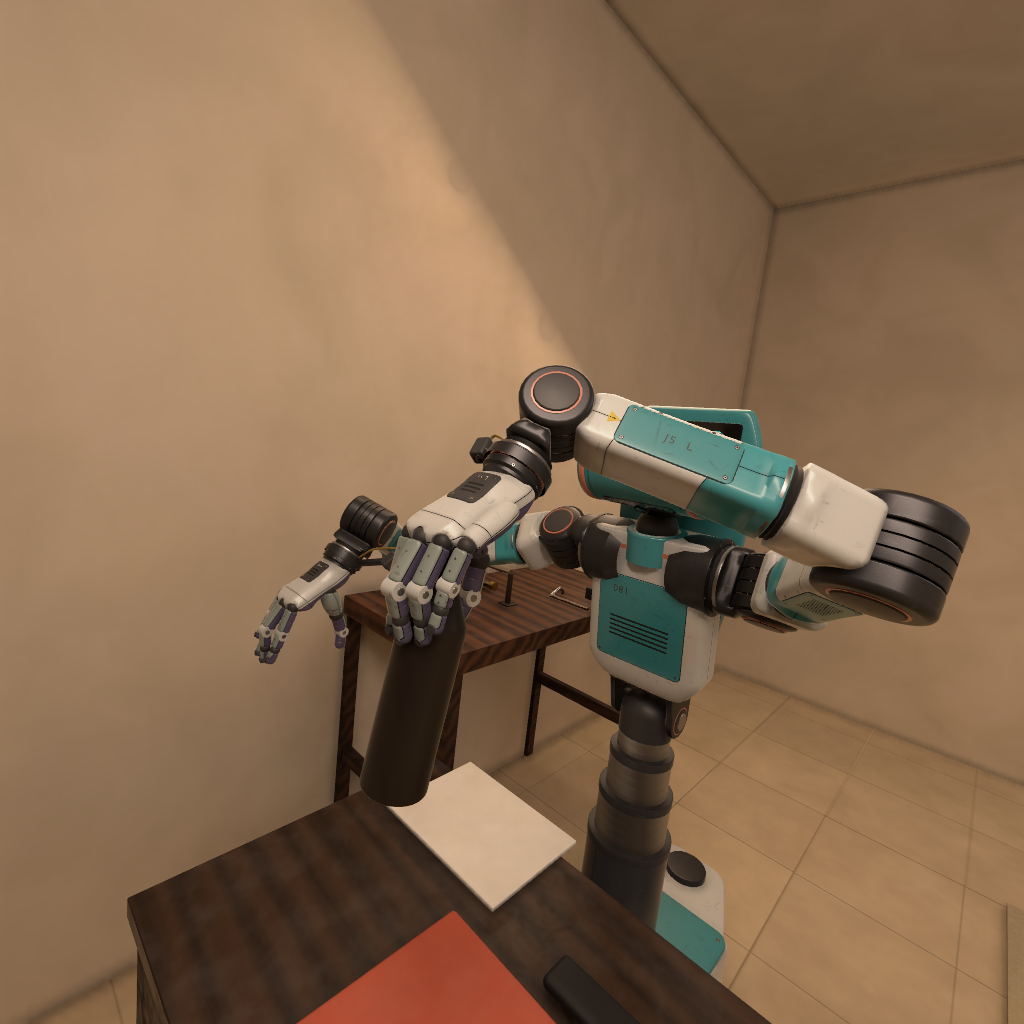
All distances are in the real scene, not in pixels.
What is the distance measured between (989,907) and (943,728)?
107.3cm

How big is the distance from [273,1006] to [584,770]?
5.400ft

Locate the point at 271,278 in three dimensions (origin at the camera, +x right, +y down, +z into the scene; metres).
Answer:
(-0.519, -0.504, 1.127)

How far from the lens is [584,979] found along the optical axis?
2.108 feet

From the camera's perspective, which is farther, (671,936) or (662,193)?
(662,193)

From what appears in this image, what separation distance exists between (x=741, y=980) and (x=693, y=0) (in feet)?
9.25

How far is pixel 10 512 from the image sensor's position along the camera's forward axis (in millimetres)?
896

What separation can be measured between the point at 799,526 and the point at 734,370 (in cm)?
285.2

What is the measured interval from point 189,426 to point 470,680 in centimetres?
118.5

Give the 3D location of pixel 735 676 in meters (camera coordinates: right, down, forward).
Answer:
(1.347, 0.991, 3.149)

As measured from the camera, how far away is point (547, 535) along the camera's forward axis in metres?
1.01

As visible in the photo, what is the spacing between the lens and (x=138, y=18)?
902 millimetres

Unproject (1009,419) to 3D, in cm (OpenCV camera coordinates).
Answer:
(220.2, -40.9, 231.2)

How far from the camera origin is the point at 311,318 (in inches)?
47.39

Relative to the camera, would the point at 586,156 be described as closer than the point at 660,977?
No

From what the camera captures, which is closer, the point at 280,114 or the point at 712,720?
the point at 280,114

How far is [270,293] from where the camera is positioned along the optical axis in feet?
3.71

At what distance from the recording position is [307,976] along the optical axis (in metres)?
0.63

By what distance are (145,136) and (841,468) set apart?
9.975 ft

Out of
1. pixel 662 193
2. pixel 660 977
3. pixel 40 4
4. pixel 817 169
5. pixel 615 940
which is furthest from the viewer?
pixel 817 169

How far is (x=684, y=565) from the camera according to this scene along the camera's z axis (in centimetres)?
82.0

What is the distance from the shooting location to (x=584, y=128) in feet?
5.70

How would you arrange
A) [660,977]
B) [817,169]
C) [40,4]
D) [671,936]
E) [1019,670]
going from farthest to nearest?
1. [817,169]
2. [1019,670]
3. [671,936]
4. [40,4]
5. [660,977]
